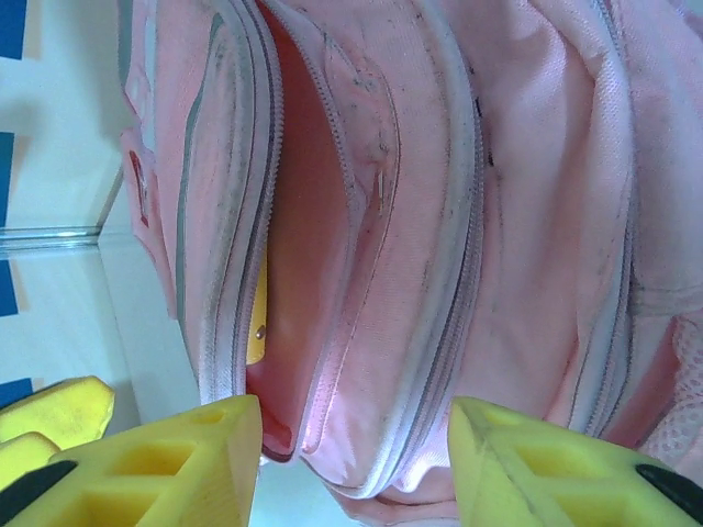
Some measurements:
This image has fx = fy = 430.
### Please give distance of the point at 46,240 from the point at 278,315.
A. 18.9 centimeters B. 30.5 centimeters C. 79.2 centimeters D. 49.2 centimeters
C.

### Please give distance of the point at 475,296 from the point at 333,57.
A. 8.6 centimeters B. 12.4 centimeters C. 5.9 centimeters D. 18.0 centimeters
A.

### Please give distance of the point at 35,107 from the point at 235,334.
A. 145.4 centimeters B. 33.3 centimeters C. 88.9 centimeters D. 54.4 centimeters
D.

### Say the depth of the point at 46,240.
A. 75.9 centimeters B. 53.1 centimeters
A.

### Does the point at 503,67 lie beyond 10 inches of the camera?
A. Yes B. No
B.

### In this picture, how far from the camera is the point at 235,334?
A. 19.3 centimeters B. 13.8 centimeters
B.

